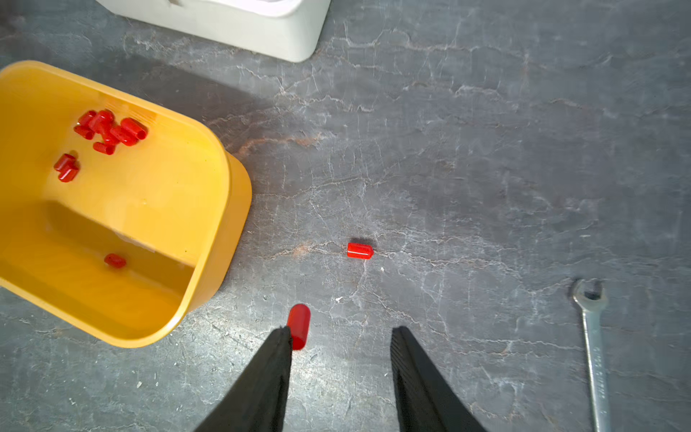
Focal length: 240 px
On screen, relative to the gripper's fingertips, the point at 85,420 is lower.
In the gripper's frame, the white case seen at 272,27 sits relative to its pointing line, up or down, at 12.4 centimetres up.
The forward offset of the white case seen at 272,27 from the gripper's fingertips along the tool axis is 17.9 centimetres.
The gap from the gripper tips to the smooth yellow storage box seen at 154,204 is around 25.1 centimetres.
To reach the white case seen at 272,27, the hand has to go left.
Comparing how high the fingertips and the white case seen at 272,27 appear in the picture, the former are lower.
